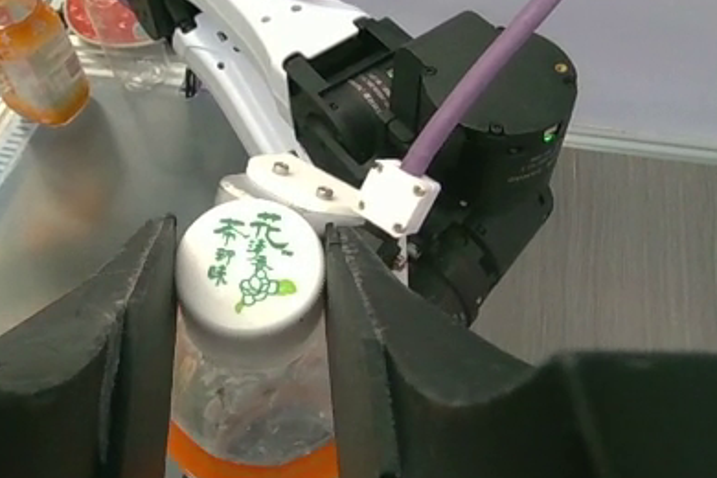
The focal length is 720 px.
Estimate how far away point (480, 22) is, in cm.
28.2
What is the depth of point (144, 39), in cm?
89.8
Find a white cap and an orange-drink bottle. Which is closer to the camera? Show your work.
White cap: pixel (249, 254), depth ≈ 13.6 cm
Orange-drink bottle: pixel (19, 41), depth ≈ 76.1 cm
Comparison: 13.6 < 76.1
Closer to the camera: white cap
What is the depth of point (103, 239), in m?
0.749
